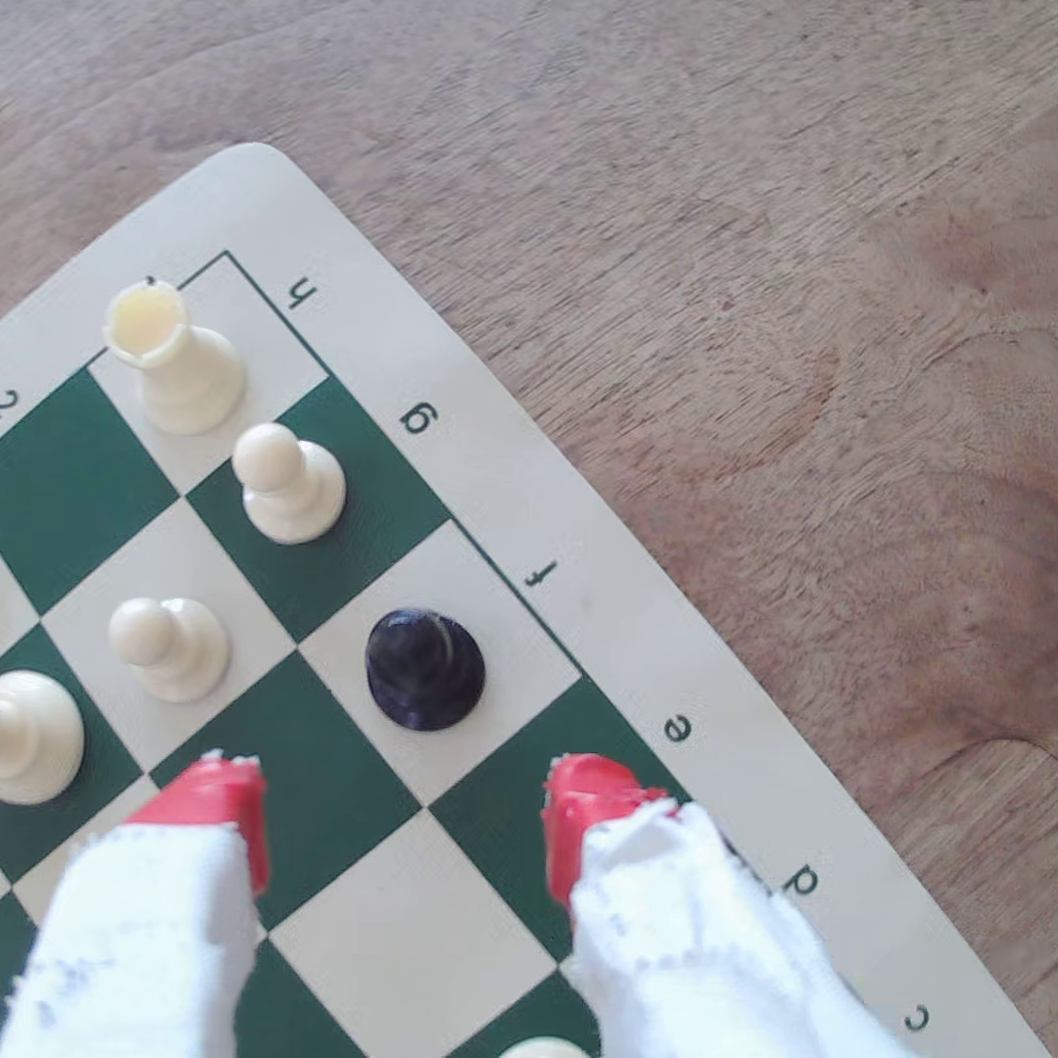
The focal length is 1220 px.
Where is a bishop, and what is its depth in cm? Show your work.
Pixel: (424, 667)
Opposite edges: (425, 608), (425, 731)
Apparent size = 731 - 608 = 123 px
Physical size ~ 2.2 cm
Distance = focal length * physical size / apparent size = 1220 * 2.2 / 123 = 21.8 cm
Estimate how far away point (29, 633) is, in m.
0.227
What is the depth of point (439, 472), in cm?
22.9
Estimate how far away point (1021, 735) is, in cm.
20.8
